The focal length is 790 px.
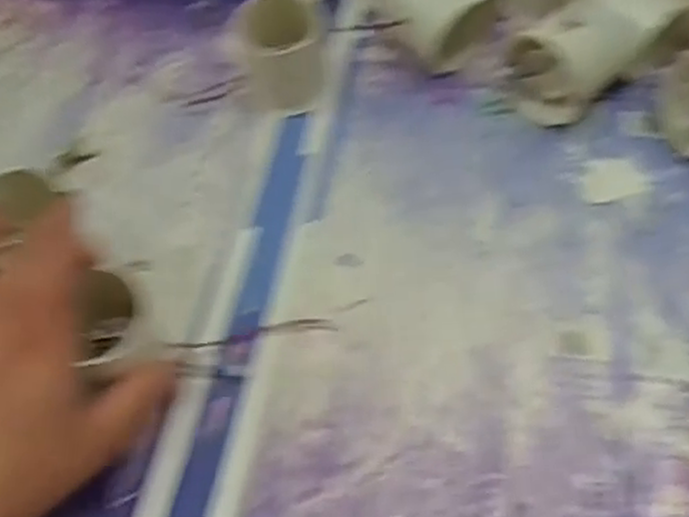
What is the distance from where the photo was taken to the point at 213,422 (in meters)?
0.367

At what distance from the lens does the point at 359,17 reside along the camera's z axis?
0.515m

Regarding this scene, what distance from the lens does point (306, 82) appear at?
0.468 meters

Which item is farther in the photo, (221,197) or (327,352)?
(221,197)

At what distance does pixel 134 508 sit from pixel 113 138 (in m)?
0.227

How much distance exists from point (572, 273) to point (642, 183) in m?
0.078

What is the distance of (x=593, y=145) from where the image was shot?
453 mm

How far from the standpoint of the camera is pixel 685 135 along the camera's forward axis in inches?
17.42

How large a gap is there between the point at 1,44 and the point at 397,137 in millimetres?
290

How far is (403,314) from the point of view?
0.397 m

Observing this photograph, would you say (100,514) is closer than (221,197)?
Yes

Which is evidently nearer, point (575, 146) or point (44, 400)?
point (44, 400)

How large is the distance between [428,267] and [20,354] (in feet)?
0.673

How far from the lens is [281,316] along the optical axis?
0.401m

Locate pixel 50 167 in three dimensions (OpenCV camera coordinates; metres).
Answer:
(-0.172, -0.053, 0.460)

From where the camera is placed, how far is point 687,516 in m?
0.333

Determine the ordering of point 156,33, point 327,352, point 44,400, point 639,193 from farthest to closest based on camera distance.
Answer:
point 156,33
point 639,193
point 327,352
point 44,400

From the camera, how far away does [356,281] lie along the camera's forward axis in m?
0.412

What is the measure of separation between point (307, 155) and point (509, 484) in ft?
0.716

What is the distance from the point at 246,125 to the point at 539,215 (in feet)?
0.595

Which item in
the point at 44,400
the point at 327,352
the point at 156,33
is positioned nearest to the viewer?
the point at 44,400

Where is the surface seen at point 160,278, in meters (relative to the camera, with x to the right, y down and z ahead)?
(-0.097, 0.011, 0.414)

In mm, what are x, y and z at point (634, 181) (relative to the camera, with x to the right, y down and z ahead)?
(163, -44, 440)
